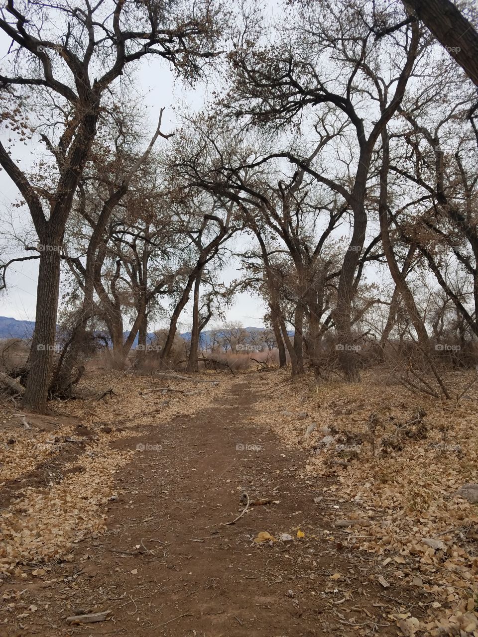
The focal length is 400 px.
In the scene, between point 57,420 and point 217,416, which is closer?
point 57,420

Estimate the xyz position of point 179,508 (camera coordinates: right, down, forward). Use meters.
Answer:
(-0.73, 2.32, 4.87)

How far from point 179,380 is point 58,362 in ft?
33.8

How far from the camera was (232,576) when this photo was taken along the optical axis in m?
3.31

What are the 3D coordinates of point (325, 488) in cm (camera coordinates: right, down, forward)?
(112, 220, 516)

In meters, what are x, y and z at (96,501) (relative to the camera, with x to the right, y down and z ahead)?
(-1.81, 2.33, 5.06)

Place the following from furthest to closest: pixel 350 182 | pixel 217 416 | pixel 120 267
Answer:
pixel 120 267 > pixel 350 182 > pixel 217 416

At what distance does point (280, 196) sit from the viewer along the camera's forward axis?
18219 mm

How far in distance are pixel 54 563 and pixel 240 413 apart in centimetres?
821

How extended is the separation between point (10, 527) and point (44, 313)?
576 centimetres

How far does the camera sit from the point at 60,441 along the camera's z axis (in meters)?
7.23

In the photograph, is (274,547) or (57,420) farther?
(57,420)

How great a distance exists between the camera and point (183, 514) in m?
4.66

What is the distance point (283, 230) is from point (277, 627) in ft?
47.7

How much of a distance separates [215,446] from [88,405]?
15.9 feet

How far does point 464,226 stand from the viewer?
1369 centimetres

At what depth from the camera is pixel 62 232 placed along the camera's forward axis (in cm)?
928

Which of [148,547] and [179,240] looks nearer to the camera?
[148,547]

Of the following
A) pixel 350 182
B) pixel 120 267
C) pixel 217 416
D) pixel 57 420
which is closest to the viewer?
pixel 57 420

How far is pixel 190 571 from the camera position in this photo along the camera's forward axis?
11.2ft

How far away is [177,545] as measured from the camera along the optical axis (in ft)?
12.8

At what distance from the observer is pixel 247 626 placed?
267 cm

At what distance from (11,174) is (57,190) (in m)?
0.99
